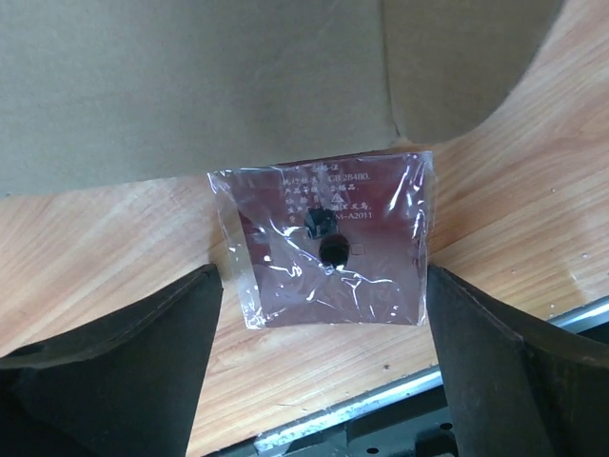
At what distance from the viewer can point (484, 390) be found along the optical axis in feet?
0.301

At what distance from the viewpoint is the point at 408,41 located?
97 mm

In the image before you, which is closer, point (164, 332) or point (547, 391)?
point (547, 391)

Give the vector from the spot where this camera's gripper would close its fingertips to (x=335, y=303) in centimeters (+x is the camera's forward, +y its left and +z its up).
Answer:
(0.2, -1.0, -1.1)

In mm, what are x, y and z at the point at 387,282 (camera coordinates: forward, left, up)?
(144, -30, -19)

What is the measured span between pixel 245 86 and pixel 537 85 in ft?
0.260

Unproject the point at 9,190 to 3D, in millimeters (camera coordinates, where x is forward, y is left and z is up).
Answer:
(136, 95, 12)

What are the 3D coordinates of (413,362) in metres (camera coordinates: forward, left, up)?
(0.177, -0.048, -0.059)

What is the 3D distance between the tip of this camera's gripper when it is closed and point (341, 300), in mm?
15

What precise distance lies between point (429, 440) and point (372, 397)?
1.50 inches

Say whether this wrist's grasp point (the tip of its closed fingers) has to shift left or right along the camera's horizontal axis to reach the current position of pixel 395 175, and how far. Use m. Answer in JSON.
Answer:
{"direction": "right", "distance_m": 0.026}

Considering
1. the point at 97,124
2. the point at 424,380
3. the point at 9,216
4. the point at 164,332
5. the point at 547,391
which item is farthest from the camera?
the point at 424,380

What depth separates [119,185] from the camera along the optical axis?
0.436 ft

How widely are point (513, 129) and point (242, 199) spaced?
84mm

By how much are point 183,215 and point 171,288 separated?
0.095 ft

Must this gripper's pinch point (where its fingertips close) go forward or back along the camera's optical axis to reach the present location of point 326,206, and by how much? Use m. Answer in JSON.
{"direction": "back", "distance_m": 0.020}

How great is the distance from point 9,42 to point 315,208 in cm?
9.3

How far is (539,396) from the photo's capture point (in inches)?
2.65

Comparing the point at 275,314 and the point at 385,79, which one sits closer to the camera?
the point at 385,79

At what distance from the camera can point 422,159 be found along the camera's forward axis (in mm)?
120

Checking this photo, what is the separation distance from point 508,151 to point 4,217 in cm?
16.7

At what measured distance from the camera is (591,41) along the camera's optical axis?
99 mm

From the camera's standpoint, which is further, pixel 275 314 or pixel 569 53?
pixel 275 314

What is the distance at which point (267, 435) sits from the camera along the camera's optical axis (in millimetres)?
218

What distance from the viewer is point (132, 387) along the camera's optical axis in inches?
3.26

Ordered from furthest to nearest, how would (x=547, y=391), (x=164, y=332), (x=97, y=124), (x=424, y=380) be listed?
(x=424, y=380), (x=97, y=124), (x=164, y=332), (x=547, y=391)

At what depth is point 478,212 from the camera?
13.0cm
